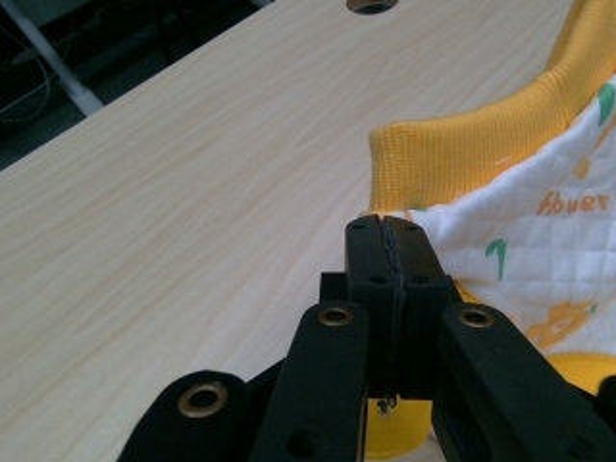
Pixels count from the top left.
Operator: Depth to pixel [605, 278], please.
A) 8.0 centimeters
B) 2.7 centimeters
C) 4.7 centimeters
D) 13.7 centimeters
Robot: D)
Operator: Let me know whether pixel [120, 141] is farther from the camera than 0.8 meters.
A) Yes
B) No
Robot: B)
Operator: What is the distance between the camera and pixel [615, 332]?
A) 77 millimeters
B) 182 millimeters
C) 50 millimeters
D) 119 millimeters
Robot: B)
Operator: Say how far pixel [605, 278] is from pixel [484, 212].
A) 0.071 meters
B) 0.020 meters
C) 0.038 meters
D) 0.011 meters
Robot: A)
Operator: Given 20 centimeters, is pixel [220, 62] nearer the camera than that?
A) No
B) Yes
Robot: A)
